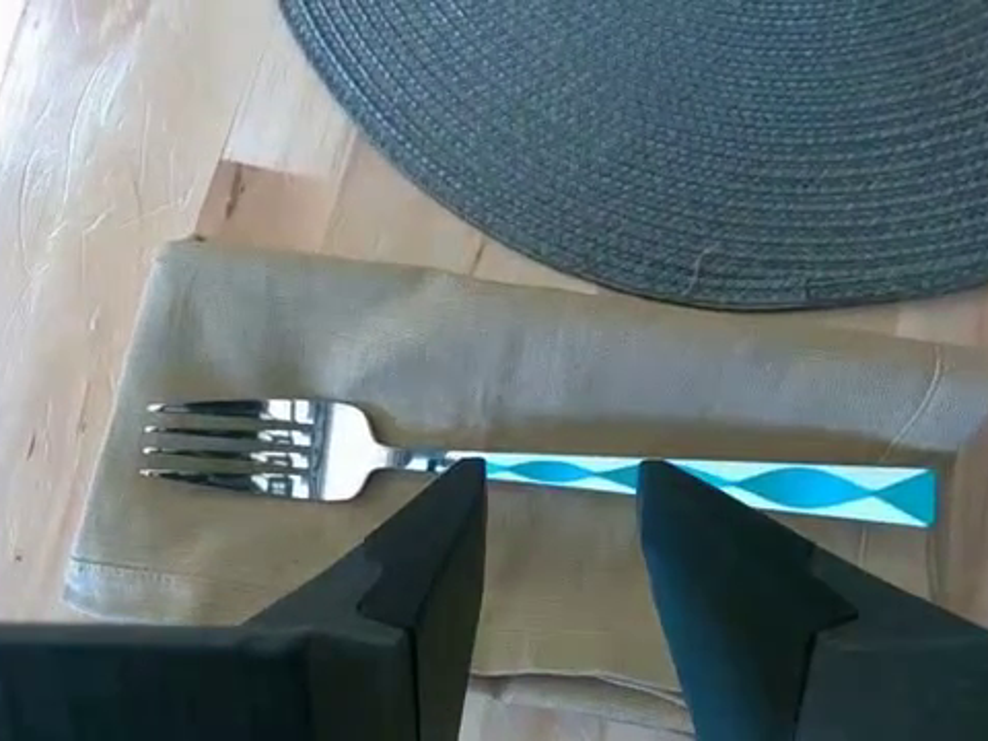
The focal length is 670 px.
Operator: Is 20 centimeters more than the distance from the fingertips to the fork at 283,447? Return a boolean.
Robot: True
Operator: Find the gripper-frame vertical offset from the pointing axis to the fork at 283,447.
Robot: 3.1 centimeters down
